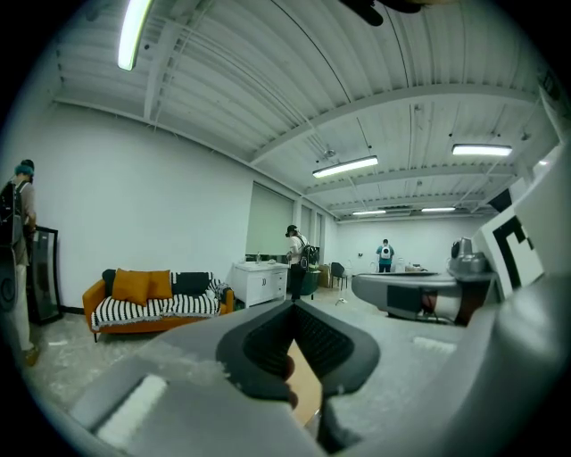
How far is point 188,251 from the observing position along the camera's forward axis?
1761mm

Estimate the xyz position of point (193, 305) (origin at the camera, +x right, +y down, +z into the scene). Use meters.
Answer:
(-1.100, 0.876, 1.255)

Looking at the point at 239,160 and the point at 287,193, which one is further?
the point at 287,193

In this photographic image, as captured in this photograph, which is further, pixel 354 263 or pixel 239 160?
pixel 354 263

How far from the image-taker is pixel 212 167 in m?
2.081

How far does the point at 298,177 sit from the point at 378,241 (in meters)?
3.950

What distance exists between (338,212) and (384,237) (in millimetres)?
2039

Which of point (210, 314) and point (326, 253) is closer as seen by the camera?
point (210, 314)

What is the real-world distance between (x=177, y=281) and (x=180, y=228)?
0.777 m

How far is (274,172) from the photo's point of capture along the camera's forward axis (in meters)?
2.979

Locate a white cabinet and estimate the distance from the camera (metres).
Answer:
(260,279), 2.171 metres

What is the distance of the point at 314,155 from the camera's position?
2.378 metres

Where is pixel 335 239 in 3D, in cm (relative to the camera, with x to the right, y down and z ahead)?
(206.3, 40.4, 563.0)

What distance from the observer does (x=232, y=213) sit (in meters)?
2.385

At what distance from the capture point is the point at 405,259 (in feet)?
13.101

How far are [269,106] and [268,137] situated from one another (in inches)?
23.01

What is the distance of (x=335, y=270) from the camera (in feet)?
12.169

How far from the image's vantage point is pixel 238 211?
2.489 meters
